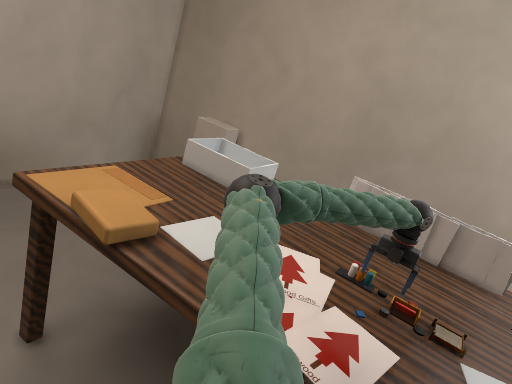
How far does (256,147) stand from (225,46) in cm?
92.7

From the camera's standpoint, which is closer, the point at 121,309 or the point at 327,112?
the point at 121,309

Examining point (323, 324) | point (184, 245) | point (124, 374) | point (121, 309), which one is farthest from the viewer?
point (121, 309)

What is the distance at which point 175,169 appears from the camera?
179.4 centimetres

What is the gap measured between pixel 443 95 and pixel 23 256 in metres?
2.742

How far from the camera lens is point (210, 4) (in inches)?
124.95

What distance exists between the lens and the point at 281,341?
0.363m

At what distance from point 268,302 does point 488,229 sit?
2.457 m

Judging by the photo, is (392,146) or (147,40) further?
(147,40)

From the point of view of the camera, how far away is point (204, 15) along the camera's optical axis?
10.571 ft

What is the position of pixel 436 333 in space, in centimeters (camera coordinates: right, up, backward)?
(55.2, -43.3, -110.2)

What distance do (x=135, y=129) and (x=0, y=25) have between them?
138.0 centimetres

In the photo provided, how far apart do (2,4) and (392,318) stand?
2.702 m

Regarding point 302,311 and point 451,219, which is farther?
point 451,219

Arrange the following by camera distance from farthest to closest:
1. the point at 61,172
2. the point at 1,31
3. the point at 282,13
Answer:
the point at 282,13 > the point at 1,31 > the point at 61,172

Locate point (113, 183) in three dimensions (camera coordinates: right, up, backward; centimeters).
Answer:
(-56.1, 3.3, -142.0)

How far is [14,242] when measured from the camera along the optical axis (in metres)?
2.087

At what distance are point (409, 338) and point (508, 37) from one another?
6.708 feet

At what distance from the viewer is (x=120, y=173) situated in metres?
1.525

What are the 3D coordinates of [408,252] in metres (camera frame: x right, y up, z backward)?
(0.412, -0.164, -0.975)

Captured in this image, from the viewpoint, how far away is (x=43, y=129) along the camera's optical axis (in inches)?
106.96

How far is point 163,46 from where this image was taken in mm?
3322

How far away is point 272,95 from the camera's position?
3.002 metres
